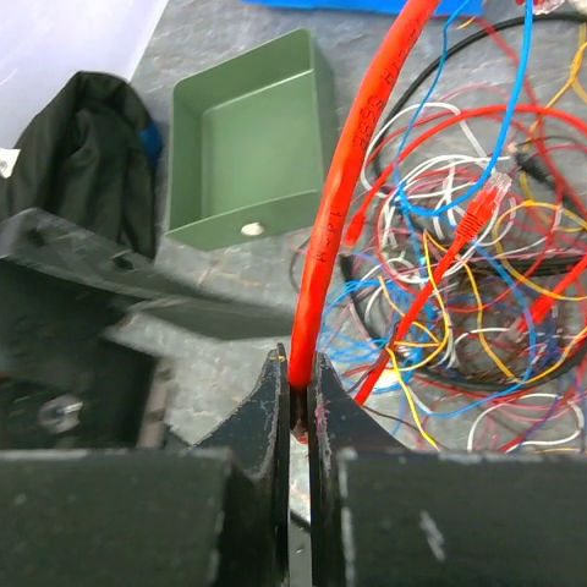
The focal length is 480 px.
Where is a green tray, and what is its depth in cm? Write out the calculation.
Pixel: (254, 122)
Edges: (249, 239), (257, 47)
Size in pixels = sqrt((257 - 249)**2 + (239 - 47)**2) = 192 px
Physical size ~ 21.5 cm
Depth = focal length * physical size / size in pixels = 480 * 21.5 / 192 = 53.8 cm
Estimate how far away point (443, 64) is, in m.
0.479
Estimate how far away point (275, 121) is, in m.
0.557
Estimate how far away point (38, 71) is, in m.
0.660
